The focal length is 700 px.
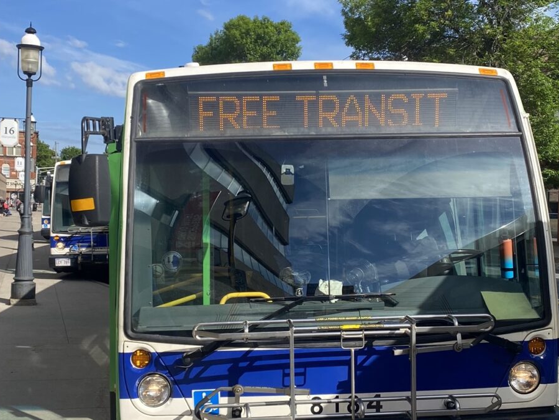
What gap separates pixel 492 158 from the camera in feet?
13.4

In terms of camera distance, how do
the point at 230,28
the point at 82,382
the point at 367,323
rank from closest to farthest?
the point at 367,323
the point at 82,382
the point at 230,28

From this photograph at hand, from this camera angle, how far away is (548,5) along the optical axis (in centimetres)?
2092

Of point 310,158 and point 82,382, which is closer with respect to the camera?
point 310,158

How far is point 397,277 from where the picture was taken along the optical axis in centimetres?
387

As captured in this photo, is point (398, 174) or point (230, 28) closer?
point (398, 174)

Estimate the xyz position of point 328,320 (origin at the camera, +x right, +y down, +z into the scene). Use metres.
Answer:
(0.26, 0.58, 3.69)

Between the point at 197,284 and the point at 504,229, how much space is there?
69.8 inches

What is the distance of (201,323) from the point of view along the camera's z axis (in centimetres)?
365

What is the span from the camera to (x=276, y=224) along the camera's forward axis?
3934 mm

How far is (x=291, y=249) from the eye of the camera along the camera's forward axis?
153 inches

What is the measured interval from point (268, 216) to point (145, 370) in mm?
1069

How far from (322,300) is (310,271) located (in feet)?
0.58

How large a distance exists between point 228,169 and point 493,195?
154 centimetres

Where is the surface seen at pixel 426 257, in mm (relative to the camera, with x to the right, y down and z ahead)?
(829, 270, 3956)

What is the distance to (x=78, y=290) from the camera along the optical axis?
50.0ft

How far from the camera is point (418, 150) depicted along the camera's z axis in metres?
4.08

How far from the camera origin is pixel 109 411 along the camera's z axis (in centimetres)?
624

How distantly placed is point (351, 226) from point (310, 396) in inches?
37.6

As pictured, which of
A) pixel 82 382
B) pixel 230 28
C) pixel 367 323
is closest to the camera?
pixel 367 323

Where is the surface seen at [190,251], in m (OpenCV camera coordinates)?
(-0.50, 0.23, 3.93)

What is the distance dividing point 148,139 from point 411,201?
5.05 ft
